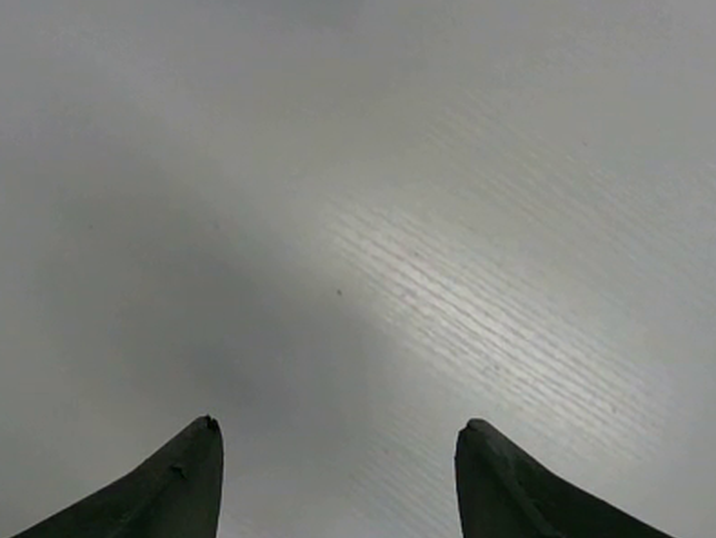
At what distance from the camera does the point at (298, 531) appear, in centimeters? Around 32.7 cm.
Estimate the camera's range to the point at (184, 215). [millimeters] Maybe 331 mm.
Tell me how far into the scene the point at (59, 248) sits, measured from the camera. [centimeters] The depth is 33.0 cm.
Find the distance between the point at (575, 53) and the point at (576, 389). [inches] I get 6.1 in.
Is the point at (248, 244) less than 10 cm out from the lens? no
